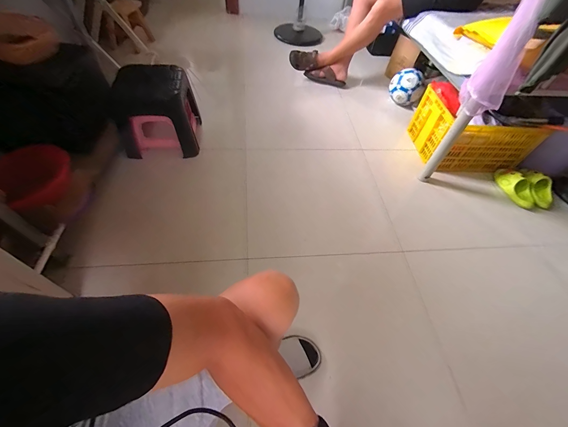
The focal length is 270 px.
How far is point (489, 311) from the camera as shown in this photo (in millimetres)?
1012

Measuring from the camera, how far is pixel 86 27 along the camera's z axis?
52.32 inches

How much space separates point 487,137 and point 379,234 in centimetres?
67.3

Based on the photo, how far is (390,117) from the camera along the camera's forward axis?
1.76 metres

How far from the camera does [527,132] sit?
1189mm

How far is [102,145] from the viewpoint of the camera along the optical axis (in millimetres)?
1213

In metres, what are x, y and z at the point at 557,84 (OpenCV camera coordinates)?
(1.040, -0.488, 1.036)

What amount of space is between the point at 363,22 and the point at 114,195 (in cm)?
158.8

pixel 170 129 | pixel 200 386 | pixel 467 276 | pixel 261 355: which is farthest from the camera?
pixel 170 129

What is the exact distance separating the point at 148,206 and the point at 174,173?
0.23 m

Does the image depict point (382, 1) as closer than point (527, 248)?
No

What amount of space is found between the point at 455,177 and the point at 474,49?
0.56 m

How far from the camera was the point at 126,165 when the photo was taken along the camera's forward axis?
1285 millimetres

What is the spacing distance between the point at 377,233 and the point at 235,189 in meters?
0.81

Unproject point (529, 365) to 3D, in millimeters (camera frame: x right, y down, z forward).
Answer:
(805, 499, 895)

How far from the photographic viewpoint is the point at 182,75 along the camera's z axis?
1.23 metres

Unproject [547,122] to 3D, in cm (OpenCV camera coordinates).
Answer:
(114.6, -39.7, 118.7)

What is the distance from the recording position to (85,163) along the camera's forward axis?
1.08m

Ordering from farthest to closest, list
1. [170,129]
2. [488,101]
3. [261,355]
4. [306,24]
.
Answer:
[306,24]
[170,129]
[488,101]
[261,355]

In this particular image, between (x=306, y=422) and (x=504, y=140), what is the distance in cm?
143.1

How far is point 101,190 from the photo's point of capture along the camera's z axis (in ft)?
4.28

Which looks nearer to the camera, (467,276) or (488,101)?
(488,101)
